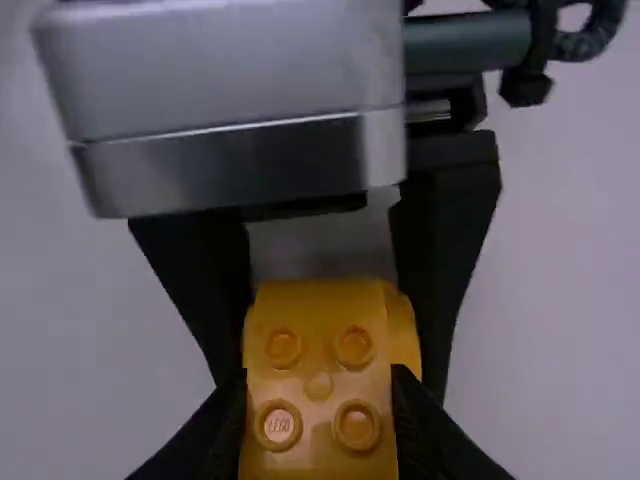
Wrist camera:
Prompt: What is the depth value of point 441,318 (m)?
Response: 0.116

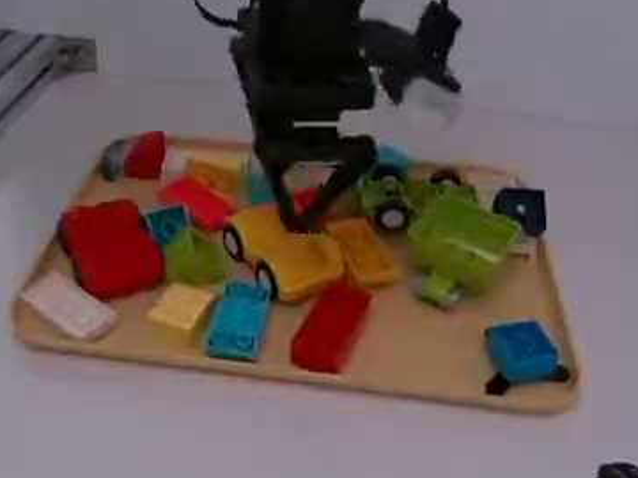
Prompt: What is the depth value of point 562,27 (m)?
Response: 0.693

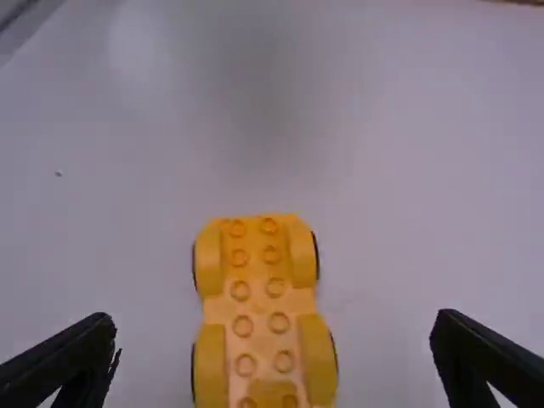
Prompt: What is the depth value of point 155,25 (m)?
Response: 0.295

